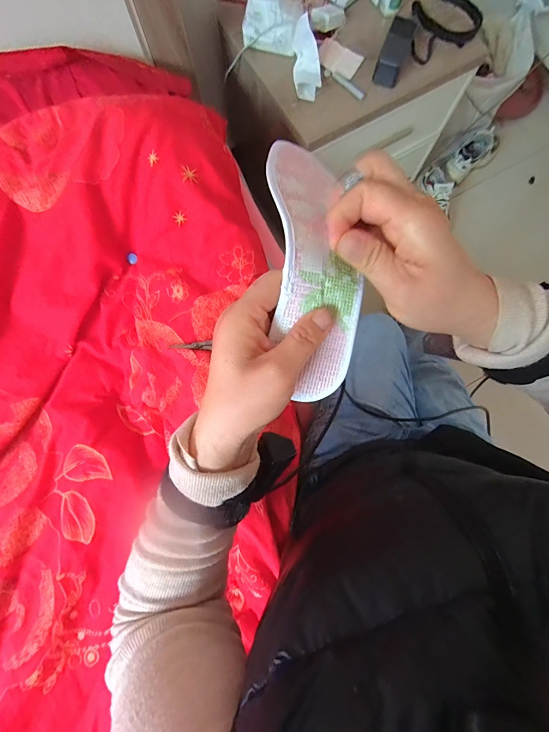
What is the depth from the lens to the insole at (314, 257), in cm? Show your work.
Edge pixels: (311, 151), (316, 401)
Actual span across the line of sight ≈ 19.3 cm
Apparent span = √((316 − 311)² + (401 − 151)²) = 250 px
Focal length ≈ 330 px
Depth = focal length × actual span ÷ apparent span = 330 × 19.3 ÷ 250 = 25.5 cm
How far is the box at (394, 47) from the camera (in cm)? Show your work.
Edge pixels: (408, 18), (382, 87)
Actual span across the line of sight ≈ 16.1 cm
Apparent span = √((408 − 382)² + (87 − 18)²) = 74 px
Depth = focal length × actual span ÷ apparent span = 330 × 16.1 ÷ 74 = 71.8 cm
